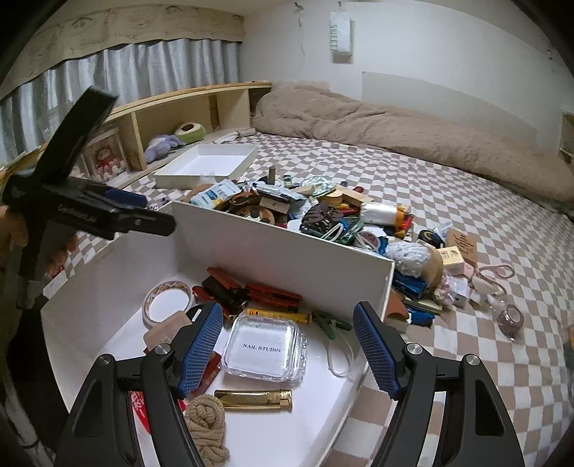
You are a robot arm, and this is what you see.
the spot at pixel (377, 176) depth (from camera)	0.65 metres
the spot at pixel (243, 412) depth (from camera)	0.18 metres
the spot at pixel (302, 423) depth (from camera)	0.17 metres
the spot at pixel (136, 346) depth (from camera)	0.23 metres
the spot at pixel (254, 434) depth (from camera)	0.16 metres
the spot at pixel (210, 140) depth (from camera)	0.97 metres
